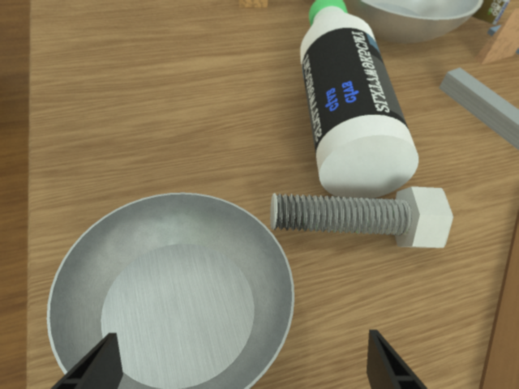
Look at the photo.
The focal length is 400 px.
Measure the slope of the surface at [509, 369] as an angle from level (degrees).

0°

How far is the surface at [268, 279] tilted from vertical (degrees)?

42°

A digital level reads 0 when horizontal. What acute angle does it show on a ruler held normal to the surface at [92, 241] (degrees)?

16°

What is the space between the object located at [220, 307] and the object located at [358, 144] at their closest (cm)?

5.1 cm

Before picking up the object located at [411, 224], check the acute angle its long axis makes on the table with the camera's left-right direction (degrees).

0°

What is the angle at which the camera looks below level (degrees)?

51°

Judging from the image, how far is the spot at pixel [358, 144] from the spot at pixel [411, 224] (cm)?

5.0 cm

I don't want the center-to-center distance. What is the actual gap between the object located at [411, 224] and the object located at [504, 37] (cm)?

19.0 cm

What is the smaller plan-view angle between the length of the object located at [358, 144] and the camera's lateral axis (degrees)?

88°

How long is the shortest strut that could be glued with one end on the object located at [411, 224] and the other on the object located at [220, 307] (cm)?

1.3 cm

